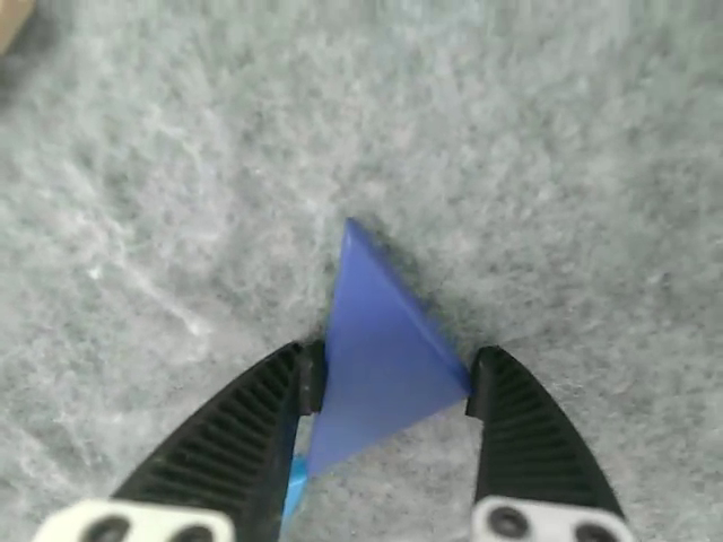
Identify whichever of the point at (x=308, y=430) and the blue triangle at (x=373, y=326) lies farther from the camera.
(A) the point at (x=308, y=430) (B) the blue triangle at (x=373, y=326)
(A)
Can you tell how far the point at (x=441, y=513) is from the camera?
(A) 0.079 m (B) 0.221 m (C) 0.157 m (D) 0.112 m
(C)
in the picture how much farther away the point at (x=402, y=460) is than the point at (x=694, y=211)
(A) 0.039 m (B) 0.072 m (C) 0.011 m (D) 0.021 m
(A)
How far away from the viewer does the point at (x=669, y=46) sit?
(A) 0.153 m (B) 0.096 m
(B)
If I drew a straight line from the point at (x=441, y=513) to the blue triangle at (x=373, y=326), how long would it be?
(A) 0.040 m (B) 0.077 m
(B)
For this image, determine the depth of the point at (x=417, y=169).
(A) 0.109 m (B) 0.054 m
(A)
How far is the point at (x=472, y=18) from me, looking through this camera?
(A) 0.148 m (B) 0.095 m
(B)
